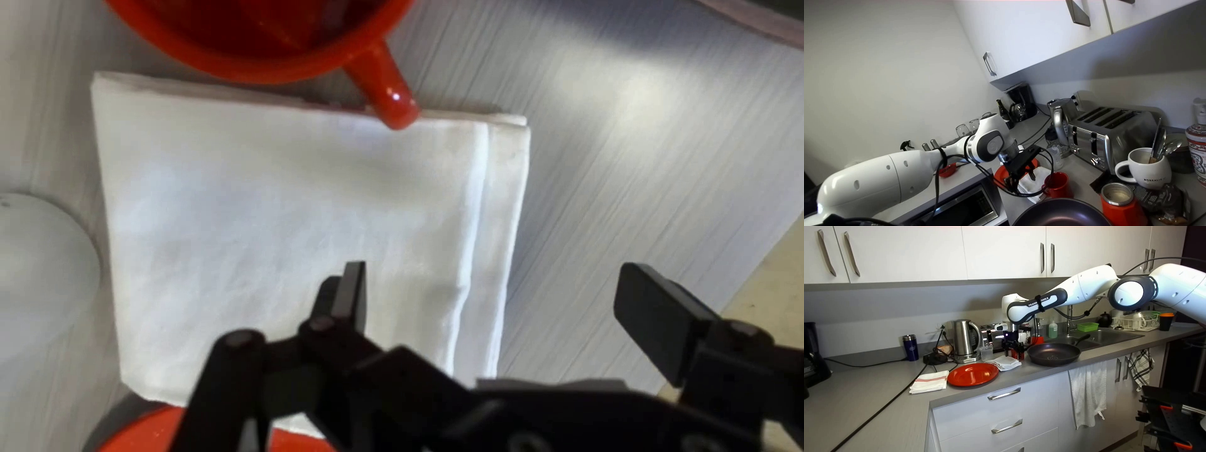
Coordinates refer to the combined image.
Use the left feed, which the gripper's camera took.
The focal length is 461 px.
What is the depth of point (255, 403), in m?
0.09
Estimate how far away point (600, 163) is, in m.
0.19
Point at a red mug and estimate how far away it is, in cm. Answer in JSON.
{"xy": [270, 66], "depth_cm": 13.1}
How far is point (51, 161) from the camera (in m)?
0.21
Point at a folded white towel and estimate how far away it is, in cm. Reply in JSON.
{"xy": [282, 206], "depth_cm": 18.7}
